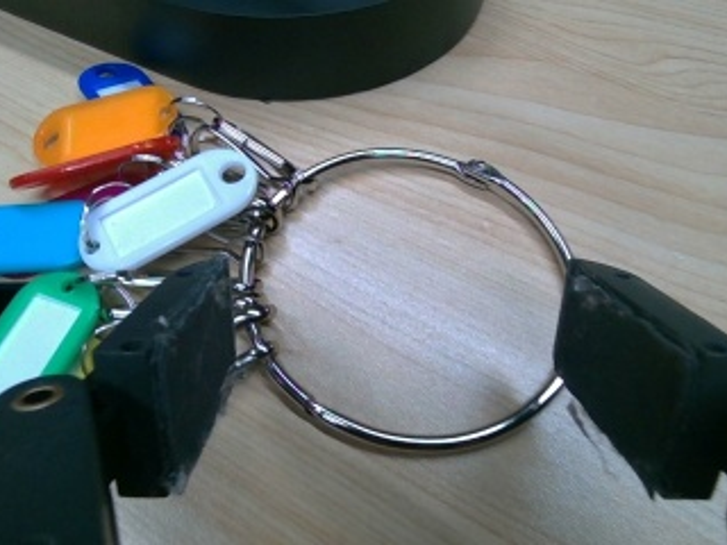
Q1. What's the extra depth of the spot at 546,64 beyond the spot at 669,275 (inches)?
A1. about 1.7 inches

Q2. What's the extra depth of the spot at 123,103 beyond the spot at 714,521 (inches)?
A2. about 1.7 inches

Q3. What's the extra depth of the spot at 51,55 beyond the spot at 475,487 (inches)?
A3. about 2.7 inches

Q4. What distance is the spot at 389,391 from the camera at (inches)?
A4. about 4.7 inches

Q5. how far away is the spot at 389,391 from the spot at 546,64
(in inches)
A5. about 5.2 inches

